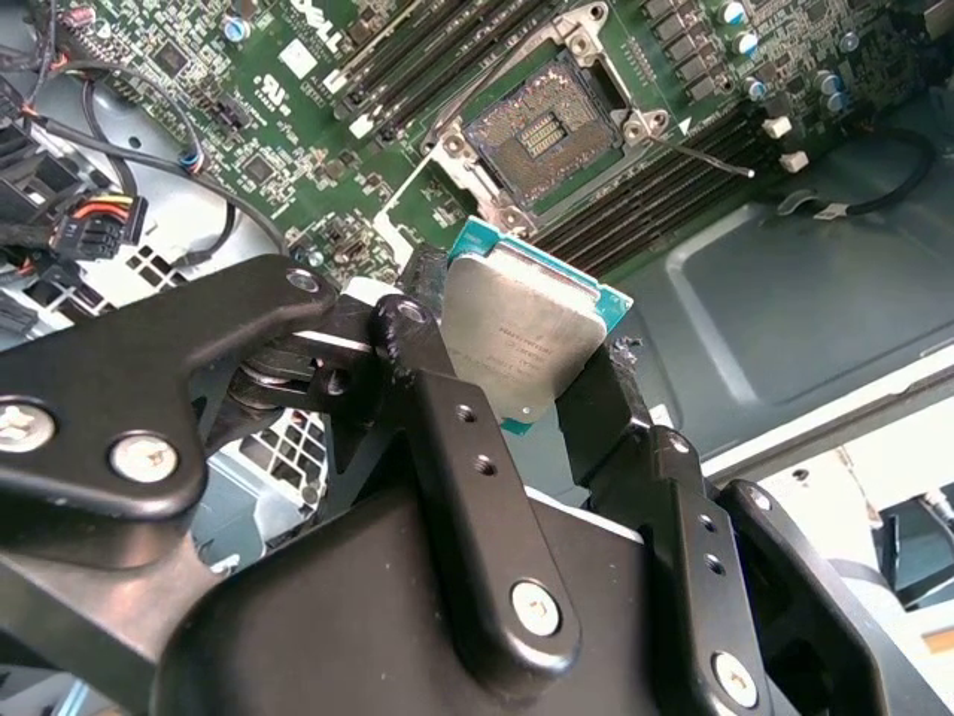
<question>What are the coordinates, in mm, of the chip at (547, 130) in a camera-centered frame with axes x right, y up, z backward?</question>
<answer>[35, 106, -278]</answer>
